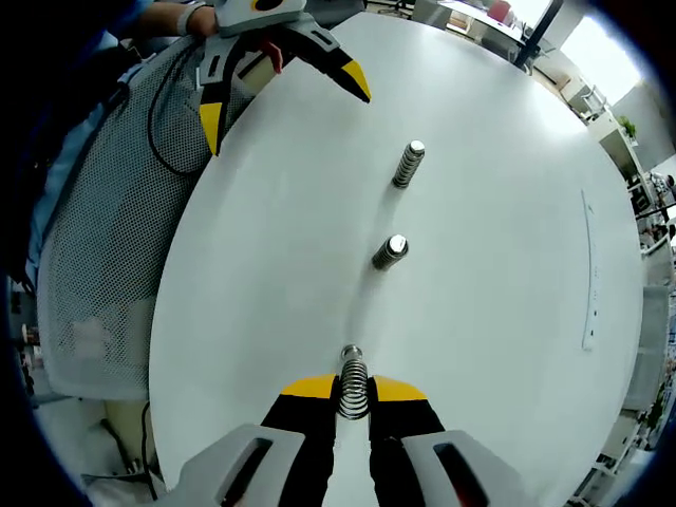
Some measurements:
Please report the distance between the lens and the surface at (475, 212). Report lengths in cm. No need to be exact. 20 cm.
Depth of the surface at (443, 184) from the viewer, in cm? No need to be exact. 21 cm.
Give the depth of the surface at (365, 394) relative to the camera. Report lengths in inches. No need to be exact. 4 in.
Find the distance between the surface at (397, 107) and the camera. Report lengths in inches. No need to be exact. 9 in.
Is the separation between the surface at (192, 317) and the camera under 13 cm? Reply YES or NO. NO.
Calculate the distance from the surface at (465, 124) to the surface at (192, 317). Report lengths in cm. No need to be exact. 40 cm.
